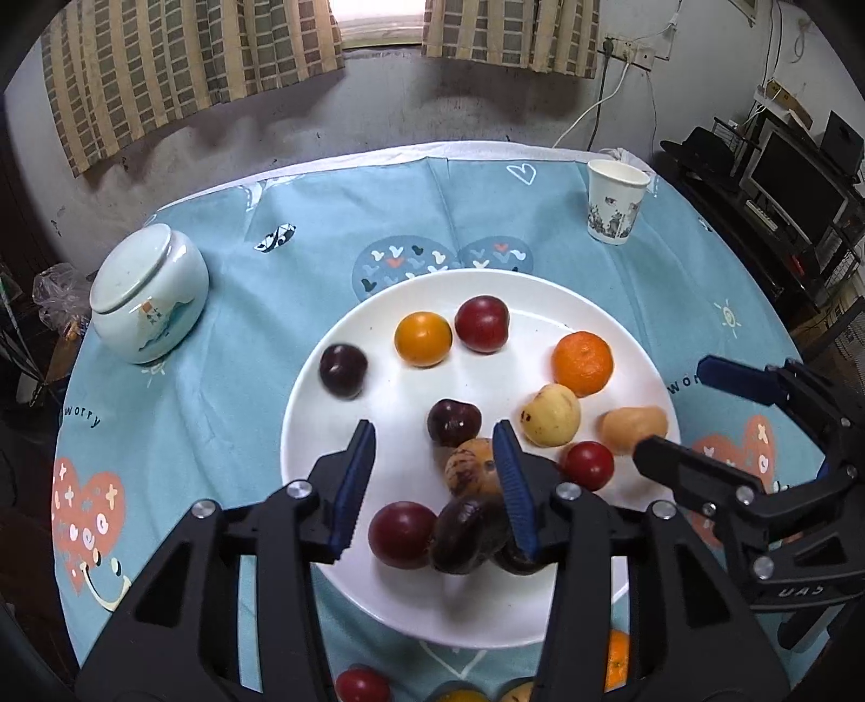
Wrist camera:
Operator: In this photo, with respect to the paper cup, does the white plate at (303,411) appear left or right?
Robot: Left.
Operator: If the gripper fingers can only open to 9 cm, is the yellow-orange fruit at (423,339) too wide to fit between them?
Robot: No.
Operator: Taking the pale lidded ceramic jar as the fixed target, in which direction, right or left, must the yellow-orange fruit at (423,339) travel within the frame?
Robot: Left.
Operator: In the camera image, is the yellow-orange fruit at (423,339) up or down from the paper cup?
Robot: Down.
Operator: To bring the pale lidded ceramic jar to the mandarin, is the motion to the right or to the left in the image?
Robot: Right.
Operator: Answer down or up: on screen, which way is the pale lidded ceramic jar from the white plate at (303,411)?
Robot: Up.
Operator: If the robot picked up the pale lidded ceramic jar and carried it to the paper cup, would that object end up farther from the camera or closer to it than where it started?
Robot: Farther.
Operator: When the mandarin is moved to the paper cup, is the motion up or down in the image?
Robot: Up.
